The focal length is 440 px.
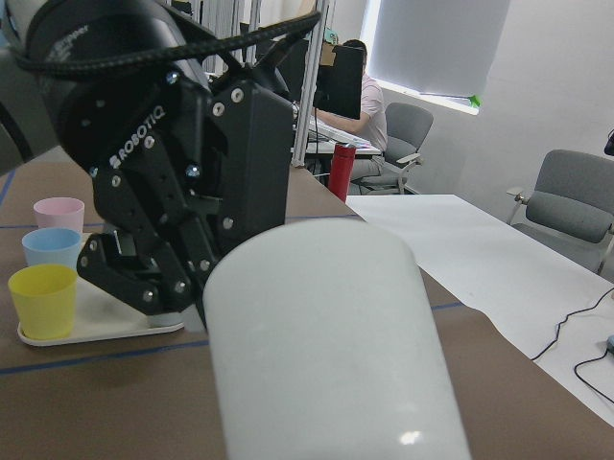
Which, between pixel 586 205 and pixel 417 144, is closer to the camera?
pixel 586 205

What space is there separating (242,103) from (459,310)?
71.7 centimetres

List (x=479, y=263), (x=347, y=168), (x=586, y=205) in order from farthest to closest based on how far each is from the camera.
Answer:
(x=586, y=205), (x=347, y=168), (x=479, y=263)

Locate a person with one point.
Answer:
(369, 95)

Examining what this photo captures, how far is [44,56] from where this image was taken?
0.206 m

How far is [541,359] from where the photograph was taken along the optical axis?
87.8 centimetres

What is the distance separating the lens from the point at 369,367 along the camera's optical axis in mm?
109

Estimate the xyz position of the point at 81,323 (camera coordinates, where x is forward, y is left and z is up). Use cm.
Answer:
(62.2, 31.9, -13.4)

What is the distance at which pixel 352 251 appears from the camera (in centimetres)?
12.8

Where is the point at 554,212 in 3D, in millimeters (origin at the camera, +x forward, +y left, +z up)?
(2382, -1326, 87)

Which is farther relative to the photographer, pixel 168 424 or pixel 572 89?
pixel 572 89

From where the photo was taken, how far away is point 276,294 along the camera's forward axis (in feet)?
0.399

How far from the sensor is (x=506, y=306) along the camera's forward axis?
1049 millimetres

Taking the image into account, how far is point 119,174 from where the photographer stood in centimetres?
20.6

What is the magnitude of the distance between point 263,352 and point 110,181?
0.135 metres

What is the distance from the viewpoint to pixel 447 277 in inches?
44.73

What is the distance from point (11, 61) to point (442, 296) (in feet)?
2.507

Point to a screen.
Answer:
(339, 82)

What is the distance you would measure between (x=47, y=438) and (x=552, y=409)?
61.9cm
